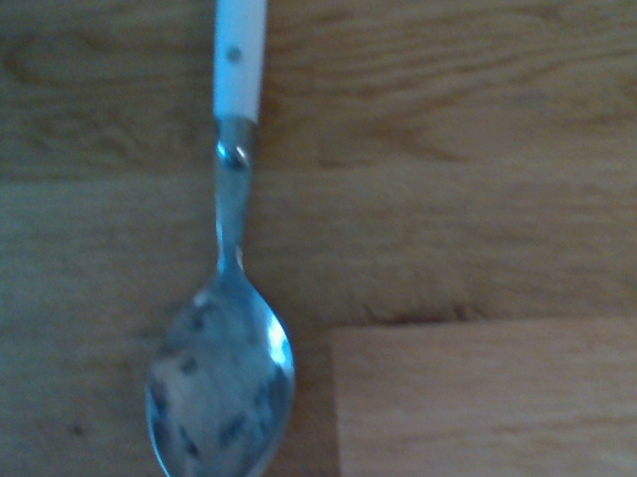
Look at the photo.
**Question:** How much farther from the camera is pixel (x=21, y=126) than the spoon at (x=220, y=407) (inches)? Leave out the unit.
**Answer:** 1.5

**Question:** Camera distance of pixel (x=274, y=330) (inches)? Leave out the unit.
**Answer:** 9.0

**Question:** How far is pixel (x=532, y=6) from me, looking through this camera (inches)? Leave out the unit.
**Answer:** 9.8

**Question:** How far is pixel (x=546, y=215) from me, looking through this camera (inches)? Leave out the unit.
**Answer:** 9.3

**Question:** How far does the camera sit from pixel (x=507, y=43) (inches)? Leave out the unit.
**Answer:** 9.8

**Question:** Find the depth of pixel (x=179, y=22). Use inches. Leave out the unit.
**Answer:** 10.3

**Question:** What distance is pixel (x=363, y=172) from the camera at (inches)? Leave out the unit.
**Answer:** 9.6

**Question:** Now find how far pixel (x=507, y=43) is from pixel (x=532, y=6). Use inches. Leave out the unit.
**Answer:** 0.6

